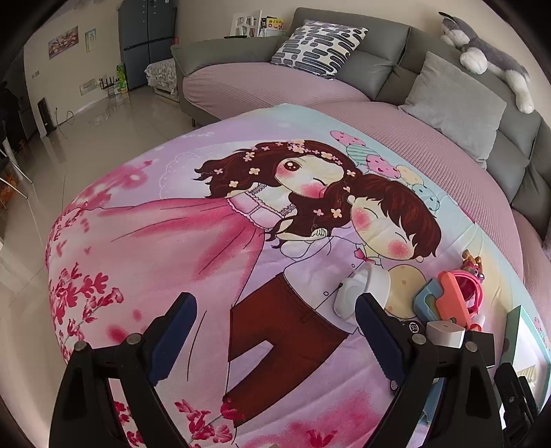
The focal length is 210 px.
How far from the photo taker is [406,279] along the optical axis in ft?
0.618

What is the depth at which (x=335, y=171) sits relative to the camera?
0.261 metres

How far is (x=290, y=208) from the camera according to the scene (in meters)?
0.224

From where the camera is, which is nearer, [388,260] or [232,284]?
[232,284]

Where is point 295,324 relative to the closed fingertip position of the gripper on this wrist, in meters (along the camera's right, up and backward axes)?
(0.017, -0.034, -0.025)

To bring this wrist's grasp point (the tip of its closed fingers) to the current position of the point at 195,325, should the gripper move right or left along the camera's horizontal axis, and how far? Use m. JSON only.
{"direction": "left", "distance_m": 0.061}

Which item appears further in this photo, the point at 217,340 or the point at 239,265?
the point at 239,265

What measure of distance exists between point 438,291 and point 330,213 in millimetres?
143

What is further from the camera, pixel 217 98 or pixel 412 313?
pixel 217 98

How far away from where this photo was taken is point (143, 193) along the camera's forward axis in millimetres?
212

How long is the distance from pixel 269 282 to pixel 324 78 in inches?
36.32

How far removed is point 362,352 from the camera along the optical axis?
145 millimetres

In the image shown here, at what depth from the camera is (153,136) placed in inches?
50.23

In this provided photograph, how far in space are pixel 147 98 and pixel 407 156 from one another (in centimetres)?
297.0

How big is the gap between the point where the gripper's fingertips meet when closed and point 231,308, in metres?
0.048

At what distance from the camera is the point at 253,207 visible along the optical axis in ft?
0.726

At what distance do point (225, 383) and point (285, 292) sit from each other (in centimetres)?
8.9

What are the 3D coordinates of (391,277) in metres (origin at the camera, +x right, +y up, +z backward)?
(0.120, -0.041, -0.191)

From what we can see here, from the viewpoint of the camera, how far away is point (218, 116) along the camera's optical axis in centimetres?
74.4

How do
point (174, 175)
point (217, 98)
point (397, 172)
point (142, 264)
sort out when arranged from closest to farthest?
point (142, 264)
point (174, 175)
point (397, 172)
point (217, 98)

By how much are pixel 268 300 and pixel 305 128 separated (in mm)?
295

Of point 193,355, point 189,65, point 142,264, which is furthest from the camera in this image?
point 189,65

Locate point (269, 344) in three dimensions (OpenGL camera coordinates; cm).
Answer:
(-0.4, -8.1, -14.5)

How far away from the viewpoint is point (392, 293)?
181 millimetres

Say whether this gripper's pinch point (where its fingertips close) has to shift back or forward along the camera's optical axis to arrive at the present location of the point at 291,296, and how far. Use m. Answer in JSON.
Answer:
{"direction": "forward", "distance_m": 0.039}

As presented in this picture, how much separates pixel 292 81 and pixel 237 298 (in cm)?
78.6

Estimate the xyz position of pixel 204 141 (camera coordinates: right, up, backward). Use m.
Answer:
(-0.105, 0.145, -0.284)
